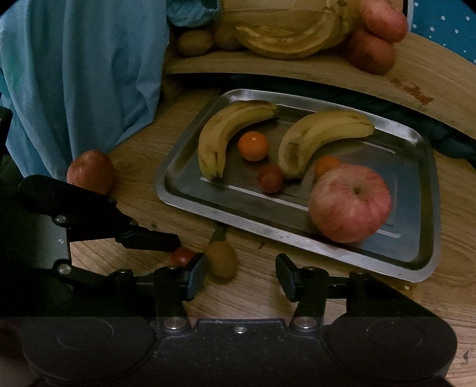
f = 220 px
(1) Which is less likely to get stuck when fed through a small hole, the pink apple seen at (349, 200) or the cherry tomato seen at (271, 175)?
(A) the pink apple
(B) the cherry tomato
Solution: B
(2) The arm sets a ruler down so it separates the cherry tomato seen at (271, 175) from the pink apple. Which side of the ruler is the pink apple on in the image, right or left?
(A) left
(B) right
Solution: B
(3) If someone meant to list the pink apple and the cherry tomato seen at (271, 175) from right to left but mistakenly went left to right, which would they name first, the cherry tomato seen at (271, 175) or the pink apple?
(A) the cherry tomato
(B) the pink apple
Solution: A
(4) Comparing the pink apple with the cherry tomato seen at (271, 175), is it an error to call the pink apple the smaller one?
(A) no
(B) yes
Solution: B
(5) Hooking the metal tray seen at (404, 250) and towing it leftward across the picture would take it which way, away from the centre or toward the centre?
(A) away from the centre
(B) toward the centre
Solution: B
